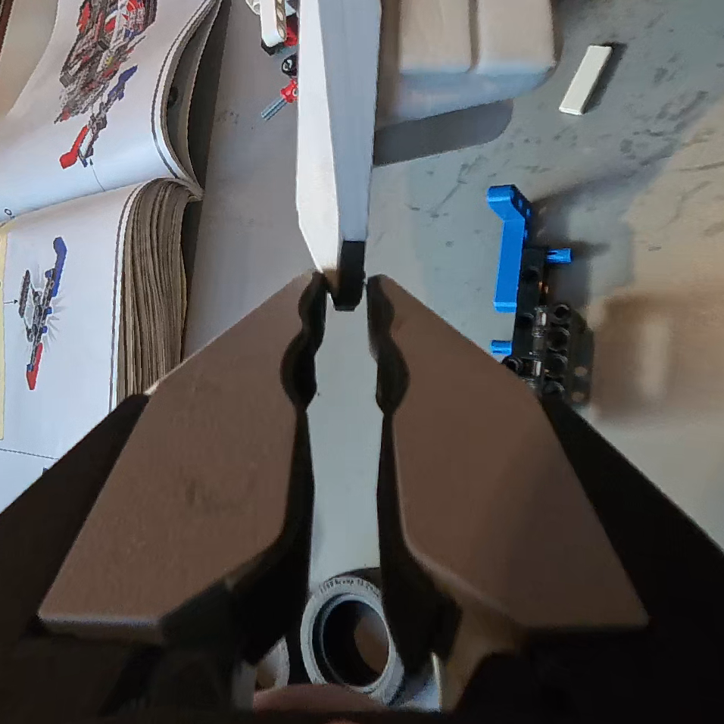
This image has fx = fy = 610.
1. Tell me the distance between the camera and the spot at x=73, y=229. I need it in inches.
Close to 12.0 inches.
2. Compute the norm of the vector from the spot at x=176, y=405 to the spot at x=525, y=635. I need it in inches.
2.3 inches or so.
3. Let me check the distance from the spot at x=141, y=148 to the spot at x=680, y=324. I need it in inches.
Looks like 10.3 inches.
4. Not the pixel distance, the real one: how far is the spot at x=326, y=544 from the spot at x=717, y=268? I need it in inches.
About 6.5 inches apart.
5. Give me the depth of the spot at x=680, y=324. I need it in inches.
Roughly 7.3 inches.
